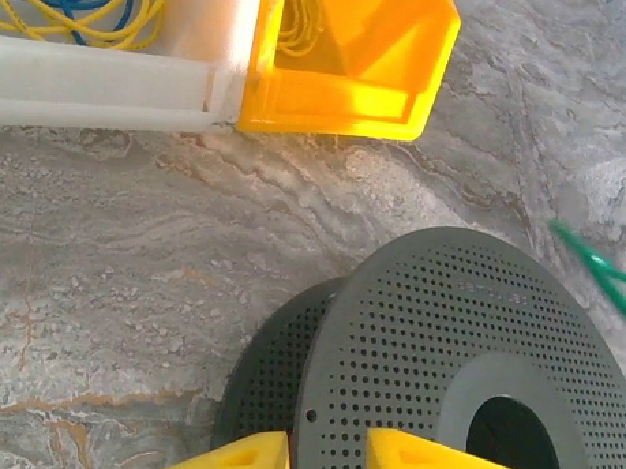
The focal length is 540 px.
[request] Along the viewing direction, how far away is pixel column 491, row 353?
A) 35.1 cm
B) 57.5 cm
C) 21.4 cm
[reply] C
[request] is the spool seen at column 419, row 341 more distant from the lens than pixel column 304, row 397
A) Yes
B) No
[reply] A
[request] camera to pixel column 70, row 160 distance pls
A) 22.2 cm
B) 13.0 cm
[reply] A
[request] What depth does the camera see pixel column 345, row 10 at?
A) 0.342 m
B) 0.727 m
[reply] A
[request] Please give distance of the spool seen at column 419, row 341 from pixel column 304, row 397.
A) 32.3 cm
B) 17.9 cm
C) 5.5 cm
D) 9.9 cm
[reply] C
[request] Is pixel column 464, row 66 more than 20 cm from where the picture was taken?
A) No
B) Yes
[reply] B
